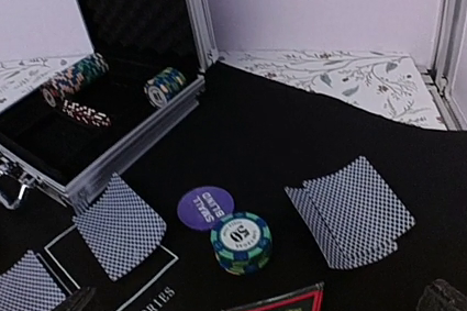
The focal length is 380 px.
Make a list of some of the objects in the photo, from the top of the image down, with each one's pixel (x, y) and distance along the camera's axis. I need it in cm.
1. green poker chip stack: [164, 86]; 38.8 cm
2. red poker chip stack: [84, 114]; 38.9 cm
3. patterned playing card: [362, 212]; 27.0 cm
4. patterned playing card: [121, 230]; 27.6 cm
5. green poker chip stack: [242, 243]; 23.7 cm
6. patterned playing card: [335, 257]; 23.9 cm

